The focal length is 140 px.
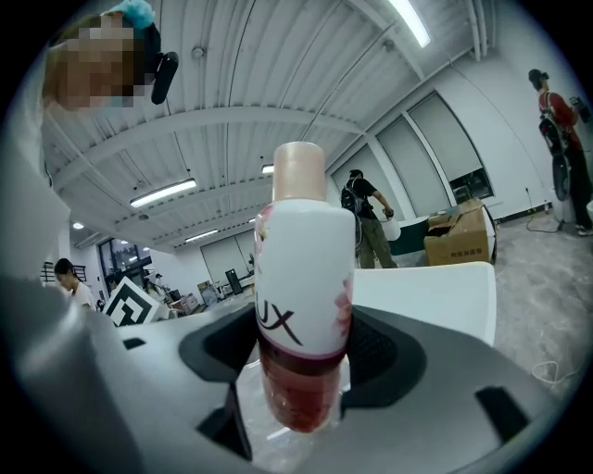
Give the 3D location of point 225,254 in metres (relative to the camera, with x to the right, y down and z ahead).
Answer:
(-3.446, 0.768, 6.158)

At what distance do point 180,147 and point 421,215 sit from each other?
471.3 centimetres

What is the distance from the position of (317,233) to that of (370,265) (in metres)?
2.208

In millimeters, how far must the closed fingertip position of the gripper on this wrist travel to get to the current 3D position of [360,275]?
1225

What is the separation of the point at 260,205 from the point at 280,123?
3724 millimetres

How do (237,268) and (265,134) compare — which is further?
(237,268)

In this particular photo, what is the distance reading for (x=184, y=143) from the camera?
59.74 inches

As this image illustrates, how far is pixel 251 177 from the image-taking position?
333.6cm

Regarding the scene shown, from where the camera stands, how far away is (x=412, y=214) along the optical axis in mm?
2576

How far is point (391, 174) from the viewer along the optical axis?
2705 millimetres

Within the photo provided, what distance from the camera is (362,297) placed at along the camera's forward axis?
31.54 inches

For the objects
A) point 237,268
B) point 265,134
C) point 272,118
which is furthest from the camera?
point 237,268

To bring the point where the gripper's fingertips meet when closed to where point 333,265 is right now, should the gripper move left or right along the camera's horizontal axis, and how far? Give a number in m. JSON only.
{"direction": "right", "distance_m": 0.023}

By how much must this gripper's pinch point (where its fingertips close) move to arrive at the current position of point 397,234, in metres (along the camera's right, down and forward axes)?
(1.563, -0.104, 1.810)

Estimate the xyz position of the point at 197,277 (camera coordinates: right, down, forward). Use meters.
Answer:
(-4.676, 1.832, 5.558)

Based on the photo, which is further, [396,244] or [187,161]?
[396,244]

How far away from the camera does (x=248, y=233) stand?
6.491 metres

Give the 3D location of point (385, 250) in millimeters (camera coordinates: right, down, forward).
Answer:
(1233, 176, 1780)

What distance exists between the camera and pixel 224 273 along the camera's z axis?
19.802 feet

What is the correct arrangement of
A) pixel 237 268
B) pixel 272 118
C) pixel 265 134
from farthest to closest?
pixel 237 268 > pixel 265 134 > pixel 272 118

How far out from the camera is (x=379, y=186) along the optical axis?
3.149m

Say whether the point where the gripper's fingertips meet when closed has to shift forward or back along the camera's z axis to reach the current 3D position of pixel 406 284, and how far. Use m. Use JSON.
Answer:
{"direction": "forward", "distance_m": 0.590}

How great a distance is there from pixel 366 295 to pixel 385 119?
144.97 inches

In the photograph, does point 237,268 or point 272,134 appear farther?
point 237,268

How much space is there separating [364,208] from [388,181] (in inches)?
72.30

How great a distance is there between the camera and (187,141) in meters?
1.519

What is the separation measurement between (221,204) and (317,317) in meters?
4.733
